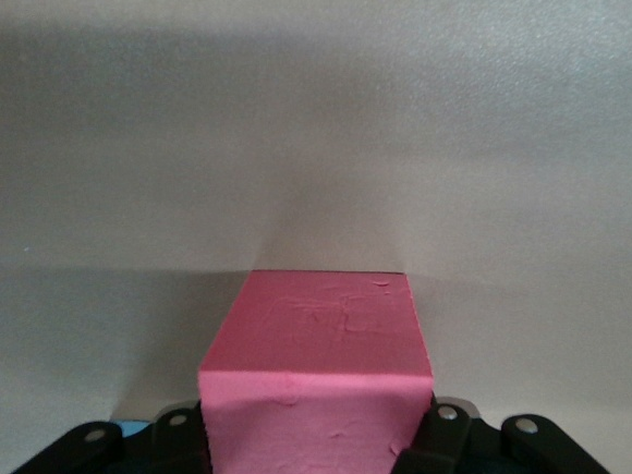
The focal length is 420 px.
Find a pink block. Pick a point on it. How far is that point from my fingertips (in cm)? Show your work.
Where the fingertips would meet: at (323, 373), depth ≈ 16.4 cm
Pink block: at (316, 378), depth ≈ 10.2 cm
Forward = object depth − fingertip depth = 10.2 − 16.4 = -6.2 cm
Right of the fingertips ≈ 0.2 cm
Down from the fingertips ≈ -2.1 cm
Distance = √(forward² + right² + down²) = √((-6.2)² + 0.2² + (-2.1)²) = 6.5 cm
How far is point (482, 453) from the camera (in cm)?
10.4
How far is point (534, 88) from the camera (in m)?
0.137
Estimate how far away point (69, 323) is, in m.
0.166
